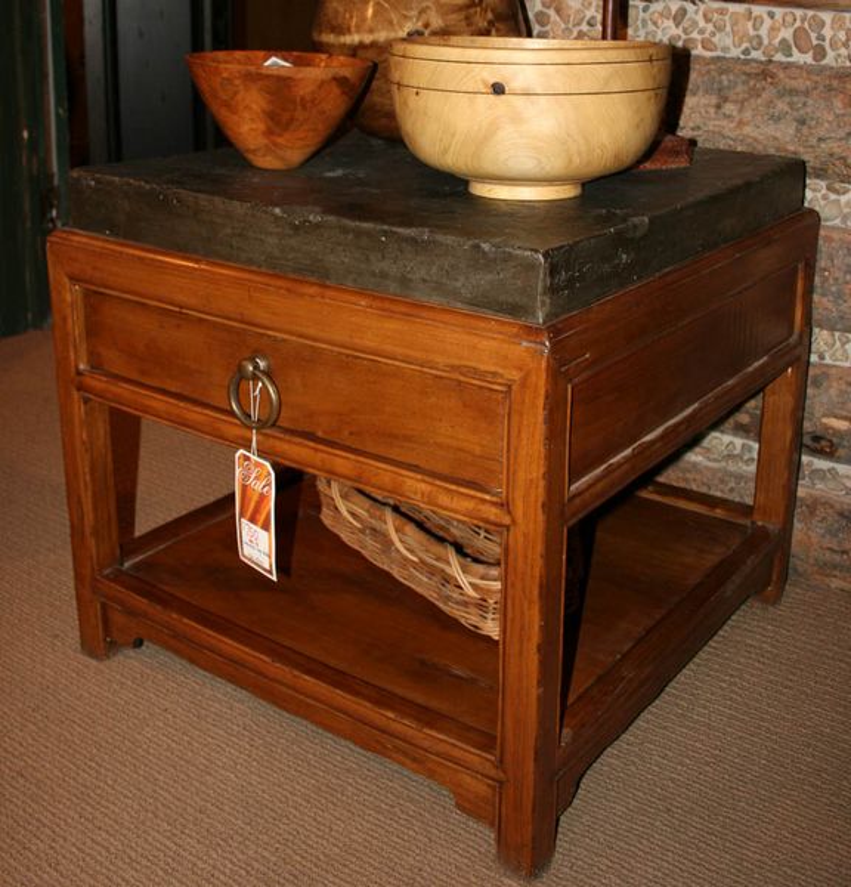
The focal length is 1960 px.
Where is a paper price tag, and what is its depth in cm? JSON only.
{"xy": [256, 512], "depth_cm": 183.8}
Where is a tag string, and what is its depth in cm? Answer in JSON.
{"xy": [254, 413], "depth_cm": 181.8}
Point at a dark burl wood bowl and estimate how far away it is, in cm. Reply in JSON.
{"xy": [278, 99], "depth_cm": 182.5}
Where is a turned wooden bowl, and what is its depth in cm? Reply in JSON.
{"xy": [529, 108], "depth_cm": 168.6}
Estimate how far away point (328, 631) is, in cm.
197.2
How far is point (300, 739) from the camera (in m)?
1.983
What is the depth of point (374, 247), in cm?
168.1
